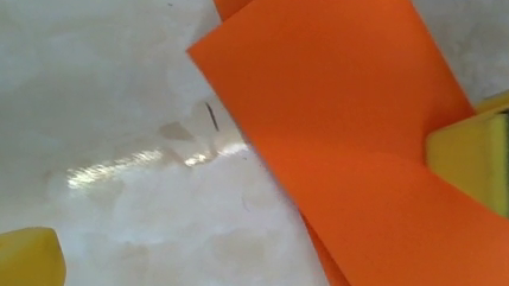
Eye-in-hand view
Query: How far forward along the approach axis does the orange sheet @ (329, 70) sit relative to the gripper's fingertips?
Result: Approx. 112 millimetres
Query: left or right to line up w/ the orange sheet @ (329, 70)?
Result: Right
